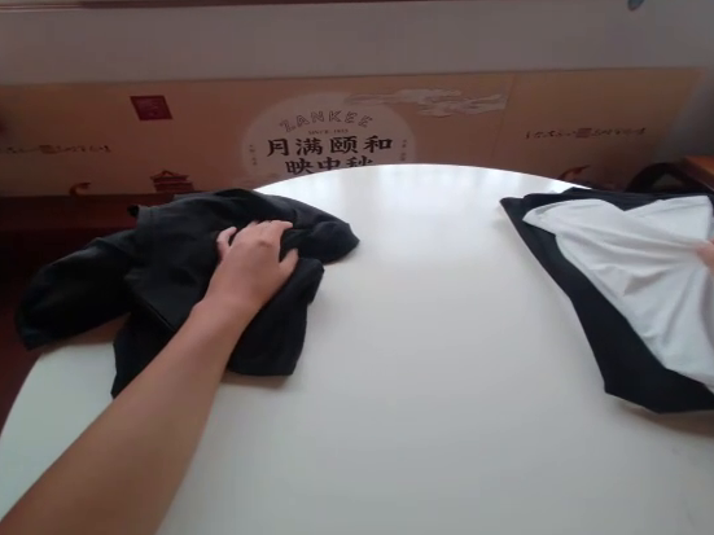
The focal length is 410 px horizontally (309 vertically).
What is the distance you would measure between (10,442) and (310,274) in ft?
0.960

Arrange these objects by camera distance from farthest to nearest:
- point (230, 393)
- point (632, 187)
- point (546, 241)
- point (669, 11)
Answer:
point (632, 187) → point (669, 11) → point (546, 241) → point (230, 393)

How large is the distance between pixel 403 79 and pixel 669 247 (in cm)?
102.4

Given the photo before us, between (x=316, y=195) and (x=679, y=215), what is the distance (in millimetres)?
514

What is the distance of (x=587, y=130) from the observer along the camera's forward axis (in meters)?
1.345

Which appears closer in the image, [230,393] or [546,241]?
[230,393]

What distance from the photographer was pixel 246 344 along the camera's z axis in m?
0.401

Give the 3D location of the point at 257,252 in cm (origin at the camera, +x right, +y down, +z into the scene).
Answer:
(-10.2, -2.2, 42.7)

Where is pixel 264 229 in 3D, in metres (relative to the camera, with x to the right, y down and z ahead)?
(-0.102, -0.056, 0.448)

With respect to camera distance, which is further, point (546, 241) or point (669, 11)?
point (669, 11)

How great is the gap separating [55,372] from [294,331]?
0.219 metres

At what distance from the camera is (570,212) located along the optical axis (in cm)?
51.6

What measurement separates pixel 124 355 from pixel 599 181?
1748mm

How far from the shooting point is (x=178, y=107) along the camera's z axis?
1.152m

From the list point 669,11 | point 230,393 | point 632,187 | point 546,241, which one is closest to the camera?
point 230,393

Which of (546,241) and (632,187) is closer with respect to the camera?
(546,241)

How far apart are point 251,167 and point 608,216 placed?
1176 millimetres

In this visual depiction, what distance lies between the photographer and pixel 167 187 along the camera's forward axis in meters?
1.450

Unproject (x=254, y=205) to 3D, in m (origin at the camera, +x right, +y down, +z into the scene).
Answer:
(-0.130, -0.105, 0.510)

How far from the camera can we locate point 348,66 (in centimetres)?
108.8

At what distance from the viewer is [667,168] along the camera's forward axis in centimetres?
134.4

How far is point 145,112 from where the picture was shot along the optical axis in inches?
45.84

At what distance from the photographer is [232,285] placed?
0.403 meters
